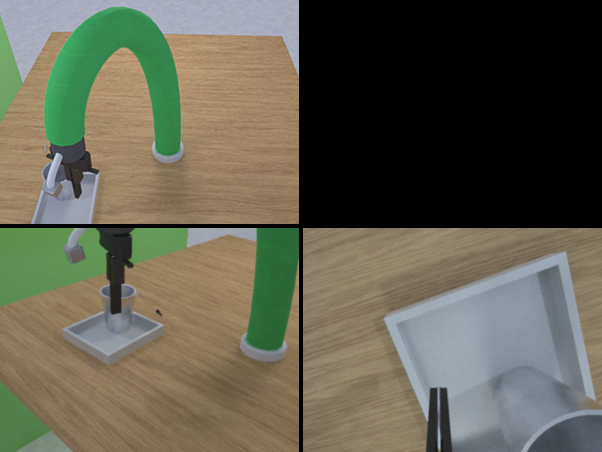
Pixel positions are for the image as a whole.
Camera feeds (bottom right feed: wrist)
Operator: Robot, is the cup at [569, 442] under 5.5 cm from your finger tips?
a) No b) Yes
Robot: a
